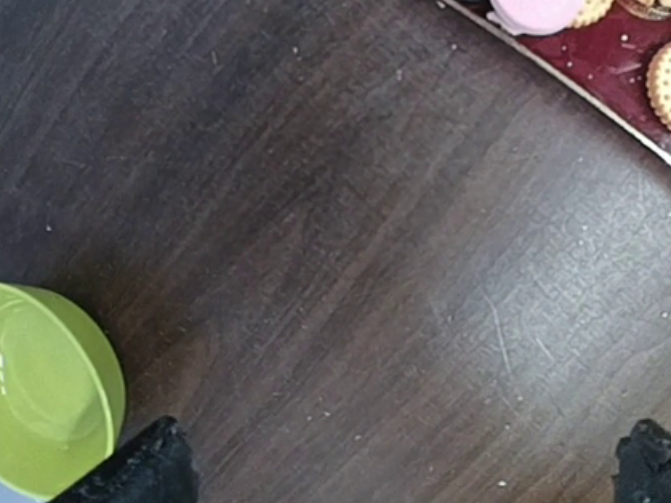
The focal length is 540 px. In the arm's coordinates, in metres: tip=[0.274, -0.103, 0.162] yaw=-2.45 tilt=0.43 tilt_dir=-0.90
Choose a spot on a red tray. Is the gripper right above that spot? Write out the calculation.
Red tray: pixel (601, 61)
Spot straight below the gripper: (402, 292)
Gap right in the image ≈ 0.095 m
Gap up in the image ≈ 0.111 m
Image right, in the arm's axes = (cos(yaw), sin(yaw)) = (cos(-2.45), sin(-2.45)) = (-0.770, -0.638)
Image up, in the arm's axes = (-sin(yaw), cos(yaw)) = (0.638, -0.770)
Move = gap right × image right + gap up × image up = 0.095 × (-0.770, -0.638) + 0.111 × (0.638, -0.770) = (-0.002, -0.146) m
Target = tip + move = (0.274, -0.103) + (-0.002, -0.146) = (0.272, -0.249) m
Length of the move = √((-0.002)² + (-0.146)²) = 0.146 m
Lined up (within 0.02 m)? 0.146 ≥ 0.02, so no
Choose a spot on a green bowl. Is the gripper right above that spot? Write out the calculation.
Green bowl: pixel (28, 377)
Spot straight below the gripper: (402, 292)
Gap right in the image ≈ -0.202 m
Gap up in the image ≈ -0.054 m
Image right, in the arm's axes = (cos(yaw), sin(yaw)) = (cos(-2.45), sin(-2.45)) = (-0.770, -0.638)
Image up, in the arm's axes = (-sin(yaw), cos(yaw)) = (0.638, -0.770)
Move = gap right × image right + gap up × image up = -0.202 × (-0.770, -0.638) + (-0.054) × (0.638, -0.770) = (0.121, 0.170) m
Target = tip + move = (0.274, -0.103) + (0.121, 0.170) = (0.395, 0.067) m
Length of the move = √(0.121² + 0.170²) = 0.209 m
Lined up (within 0.02 m)? 0.209 ≥ 0.02, so no
